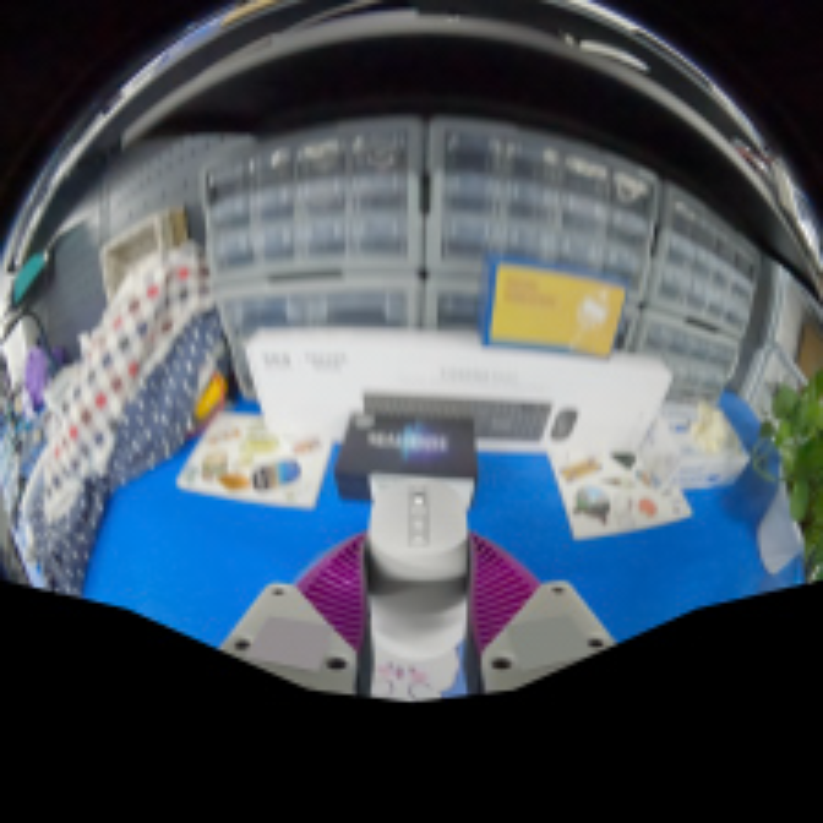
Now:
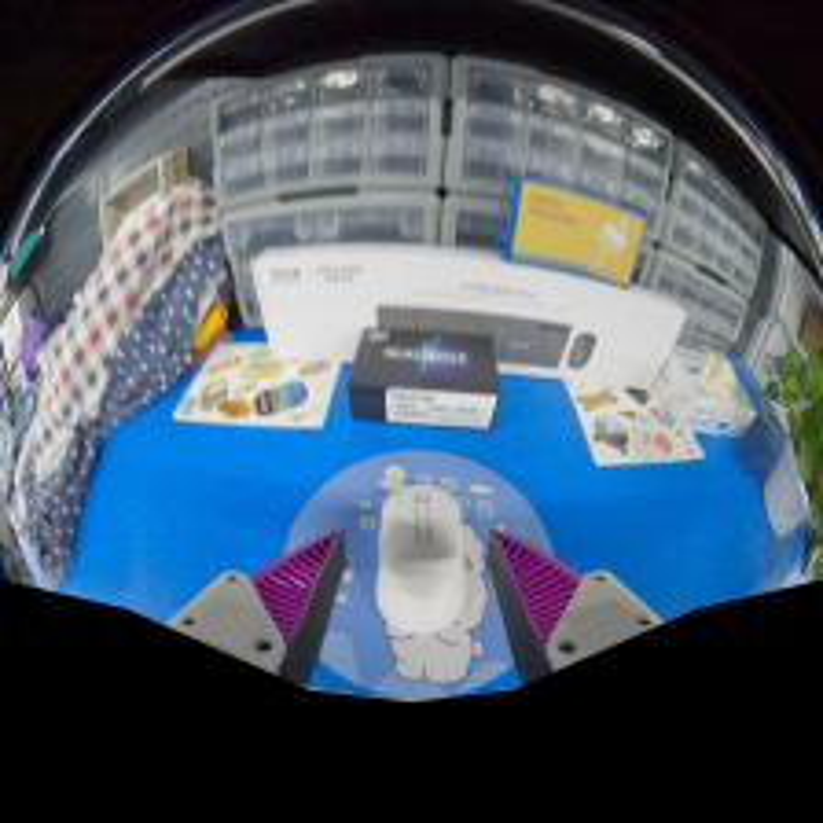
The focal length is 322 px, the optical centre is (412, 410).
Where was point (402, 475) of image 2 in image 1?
hidden
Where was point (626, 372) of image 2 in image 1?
[611, 438]
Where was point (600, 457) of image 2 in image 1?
[579, 530]
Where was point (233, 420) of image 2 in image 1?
[232, 493]
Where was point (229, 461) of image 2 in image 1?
[229, 532]
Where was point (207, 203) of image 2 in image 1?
[203, 273]
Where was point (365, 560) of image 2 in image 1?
hidden
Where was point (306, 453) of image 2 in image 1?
[298, 530]
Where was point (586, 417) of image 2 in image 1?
[567, 489]
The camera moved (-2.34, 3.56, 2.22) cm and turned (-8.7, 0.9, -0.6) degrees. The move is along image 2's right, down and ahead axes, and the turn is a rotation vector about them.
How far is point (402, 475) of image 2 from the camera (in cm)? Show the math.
In image 1: hidden, so can't triangulate
Depth ≈ 28.2 cm
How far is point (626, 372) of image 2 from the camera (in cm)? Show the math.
In image 1: (611, 438)
Lens distortion: too large to triangulate
Depth ≈ 36.1 cm
